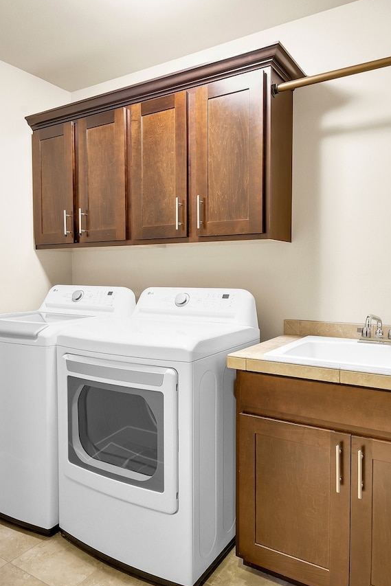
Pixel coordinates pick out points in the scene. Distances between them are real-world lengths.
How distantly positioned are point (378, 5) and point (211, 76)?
2.64 feet

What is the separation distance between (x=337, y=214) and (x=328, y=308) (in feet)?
1.51

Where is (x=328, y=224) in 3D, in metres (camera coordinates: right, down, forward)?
(0.65, -0.34, 2.13)

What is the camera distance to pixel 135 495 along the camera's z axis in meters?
1.65

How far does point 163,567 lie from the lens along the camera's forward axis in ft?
5.32

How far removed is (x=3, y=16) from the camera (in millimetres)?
2146

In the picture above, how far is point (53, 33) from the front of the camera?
90.6 inches

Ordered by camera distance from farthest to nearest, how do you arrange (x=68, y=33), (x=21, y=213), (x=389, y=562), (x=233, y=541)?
(x=21, y=213) → (x=68, y=33) → (x=233, y=541) → (x=389, y=562)

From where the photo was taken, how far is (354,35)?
2052mm

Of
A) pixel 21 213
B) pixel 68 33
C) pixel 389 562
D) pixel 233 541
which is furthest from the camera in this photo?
pixel 21 213

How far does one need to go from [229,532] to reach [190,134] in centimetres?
186

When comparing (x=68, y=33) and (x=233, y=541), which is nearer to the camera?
(x=233, y=541)

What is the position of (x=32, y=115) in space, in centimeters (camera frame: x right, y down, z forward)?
(-104, -113, 273)

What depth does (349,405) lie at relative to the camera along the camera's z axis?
146cm

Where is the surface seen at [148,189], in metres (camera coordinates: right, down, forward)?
(-0.25, -0.55, 2.28)

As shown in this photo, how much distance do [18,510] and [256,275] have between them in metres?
1.67

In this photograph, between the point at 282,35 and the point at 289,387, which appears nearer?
the point at 289,387

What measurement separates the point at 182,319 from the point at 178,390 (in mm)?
663

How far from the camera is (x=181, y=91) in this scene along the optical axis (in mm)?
2164

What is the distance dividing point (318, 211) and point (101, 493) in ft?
5.38

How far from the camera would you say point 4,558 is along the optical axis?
71.1 inches

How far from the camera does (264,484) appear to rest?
5.39 feet

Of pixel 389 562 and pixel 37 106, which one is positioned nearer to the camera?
pixel 389 562
